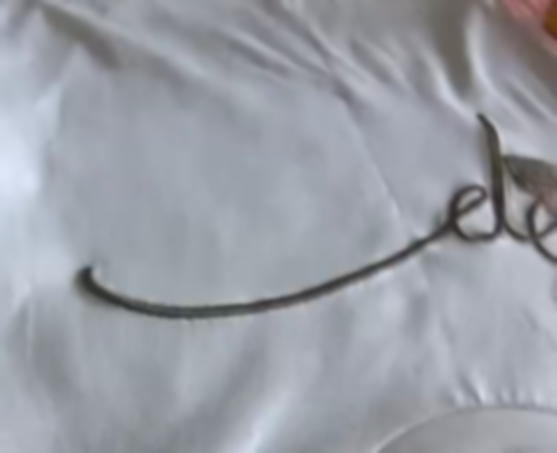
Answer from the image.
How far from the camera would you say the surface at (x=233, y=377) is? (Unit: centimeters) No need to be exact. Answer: 18 cm
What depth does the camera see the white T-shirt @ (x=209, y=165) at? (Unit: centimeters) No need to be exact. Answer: 26 cm
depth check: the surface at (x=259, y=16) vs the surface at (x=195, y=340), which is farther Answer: The surface at (x=259, y=16)
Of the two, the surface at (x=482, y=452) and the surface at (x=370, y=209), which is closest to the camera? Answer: The surface at (x=482, y=452)
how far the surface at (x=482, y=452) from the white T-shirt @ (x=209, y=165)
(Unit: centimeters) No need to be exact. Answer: 15 cm
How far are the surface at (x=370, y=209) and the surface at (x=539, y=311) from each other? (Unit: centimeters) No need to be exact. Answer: 8 cm
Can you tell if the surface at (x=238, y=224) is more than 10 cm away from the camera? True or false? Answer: True
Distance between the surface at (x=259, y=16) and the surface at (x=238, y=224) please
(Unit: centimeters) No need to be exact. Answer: 20 cm
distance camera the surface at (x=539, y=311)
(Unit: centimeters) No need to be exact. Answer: 24 cm
